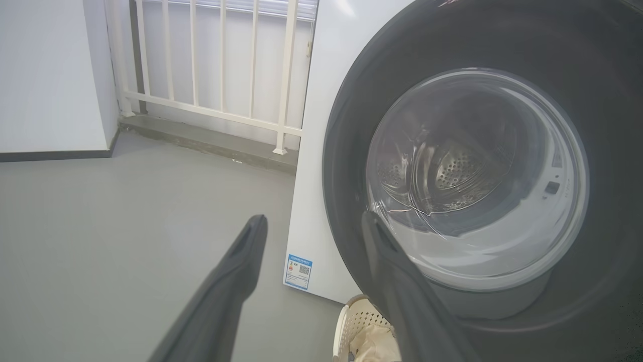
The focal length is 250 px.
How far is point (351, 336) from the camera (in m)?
0.532
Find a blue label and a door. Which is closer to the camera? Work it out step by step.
Blue label: pixel (299, 271), depth: about 64.2 cm
Door: pixel (347, 150), depth: about 46.8 cm
Compare the depths: 46.8 < 64.2
Closer to the camera: door
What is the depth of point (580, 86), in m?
0.333
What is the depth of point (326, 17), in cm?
40.6
